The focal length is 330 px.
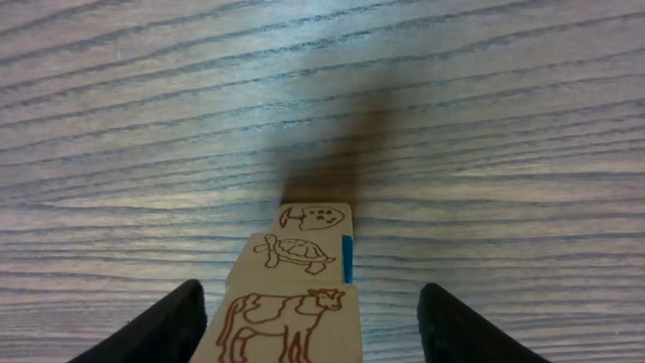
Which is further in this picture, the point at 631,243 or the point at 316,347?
the point at 631,243

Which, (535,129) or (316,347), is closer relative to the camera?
(316,347)

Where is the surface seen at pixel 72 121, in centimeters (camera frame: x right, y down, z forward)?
(-10.2, -2.4, 13.4)

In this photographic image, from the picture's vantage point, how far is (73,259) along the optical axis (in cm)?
15.3

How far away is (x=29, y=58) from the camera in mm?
128

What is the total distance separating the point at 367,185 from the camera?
135 millimetres

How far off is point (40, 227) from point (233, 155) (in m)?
0.099

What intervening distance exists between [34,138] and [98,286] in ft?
0.240

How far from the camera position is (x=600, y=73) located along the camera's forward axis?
118 mm

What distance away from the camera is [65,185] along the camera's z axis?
0.142 m

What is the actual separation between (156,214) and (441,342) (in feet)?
0.404

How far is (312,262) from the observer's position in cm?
9.3

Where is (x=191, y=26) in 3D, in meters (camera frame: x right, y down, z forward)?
(-0.048, -0.057, 0.121)

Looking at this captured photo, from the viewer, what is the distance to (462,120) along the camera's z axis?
12.6 centimetres

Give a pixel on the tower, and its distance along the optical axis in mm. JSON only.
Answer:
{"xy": [301, 251], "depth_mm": 99}

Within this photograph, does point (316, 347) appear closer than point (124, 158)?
Yes

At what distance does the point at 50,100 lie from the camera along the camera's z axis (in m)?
0.132

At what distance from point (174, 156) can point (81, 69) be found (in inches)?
1.92
